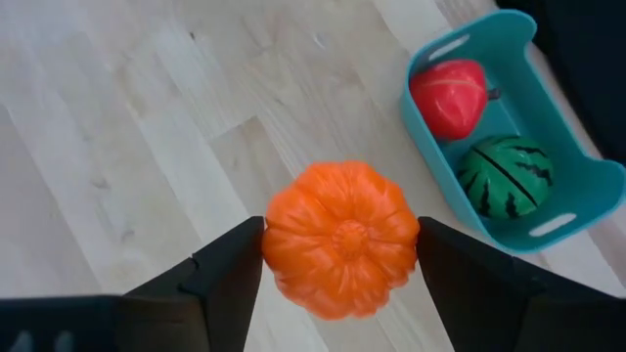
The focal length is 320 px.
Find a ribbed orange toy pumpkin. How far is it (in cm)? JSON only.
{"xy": [339, 238], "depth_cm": 9.5}
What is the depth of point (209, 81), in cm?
28.1
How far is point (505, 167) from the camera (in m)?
0.212
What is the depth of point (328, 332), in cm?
26.1
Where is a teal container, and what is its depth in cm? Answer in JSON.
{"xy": [492, 40], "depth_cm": 23.2}
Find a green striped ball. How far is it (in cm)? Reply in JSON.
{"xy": [505, 175], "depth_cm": 21.1}
